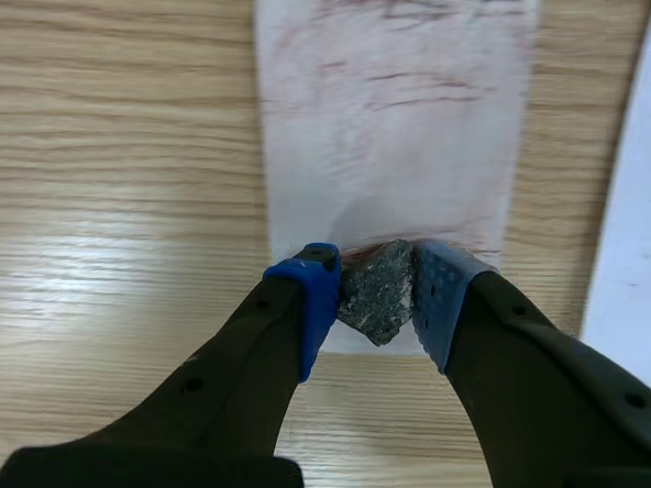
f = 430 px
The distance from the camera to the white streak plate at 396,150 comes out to 10 cm.
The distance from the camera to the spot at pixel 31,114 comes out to 12 cm.
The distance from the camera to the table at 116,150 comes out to 12 cm.
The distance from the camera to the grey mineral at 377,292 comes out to 13 cm.
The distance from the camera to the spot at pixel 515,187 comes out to 12 cm.
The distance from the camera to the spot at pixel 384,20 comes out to 9 cm.
